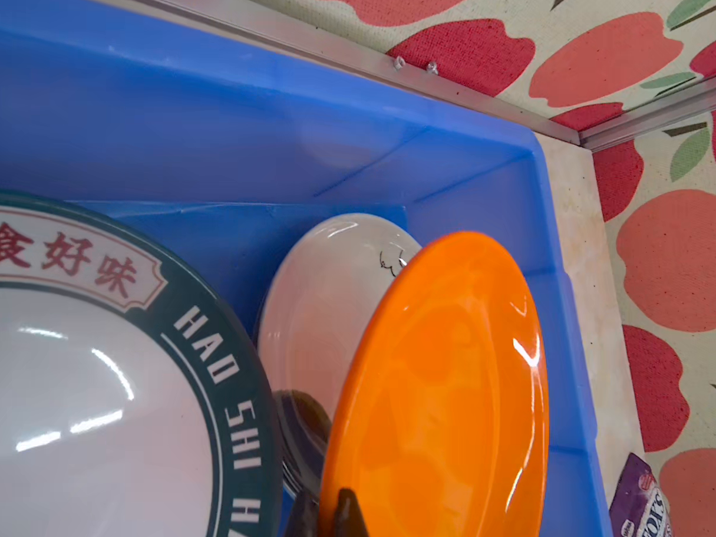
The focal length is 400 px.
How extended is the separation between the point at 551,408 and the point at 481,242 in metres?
0.139

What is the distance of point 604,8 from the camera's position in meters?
0.373

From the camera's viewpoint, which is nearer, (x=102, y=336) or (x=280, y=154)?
(x=102, y=336)

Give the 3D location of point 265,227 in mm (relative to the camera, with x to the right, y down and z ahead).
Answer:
(-50, -20, 209)

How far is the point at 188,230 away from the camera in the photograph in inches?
7.13

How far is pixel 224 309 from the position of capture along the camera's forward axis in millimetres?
150

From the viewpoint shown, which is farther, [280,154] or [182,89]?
[280,154]

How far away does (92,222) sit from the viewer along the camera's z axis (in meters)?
0.123

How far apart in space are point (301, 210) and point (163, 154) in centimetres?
10.1

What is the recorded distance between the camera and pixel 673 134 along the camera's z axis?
0.610m

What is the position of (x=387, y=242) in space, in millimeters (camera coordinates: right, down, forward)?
(16, -14, 242)

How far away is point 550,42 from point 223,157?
38.4cm

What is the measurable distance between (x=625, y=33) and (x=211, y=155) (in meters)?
0.456

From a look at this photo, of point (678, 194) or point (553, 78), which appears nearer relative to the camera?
point (553, 78)

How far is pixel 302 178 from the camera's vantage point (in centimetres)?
18.6

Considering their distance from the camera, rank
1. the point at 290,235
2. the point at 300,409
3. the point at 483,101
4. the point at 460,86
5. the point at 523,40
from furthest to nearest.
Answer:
the point at 483,101
the point at 460,86
the point at 523,40
the point at 290,235
the point at 300,409

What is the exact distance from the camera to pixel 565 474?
0.232 meters

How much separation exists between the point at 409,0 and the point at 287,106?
23.4cm

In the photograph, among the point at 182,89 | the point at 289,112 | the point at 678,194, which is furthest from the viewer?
the point at 678,194

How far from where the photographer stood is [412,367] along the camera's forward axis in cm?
14.6

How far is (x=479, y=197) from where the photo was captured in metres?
0.256

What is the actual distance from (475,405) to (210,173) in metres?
0.144

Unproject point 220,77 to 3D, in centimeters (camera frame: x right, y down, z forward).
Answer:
(-3.7, -4.7, 10.3)
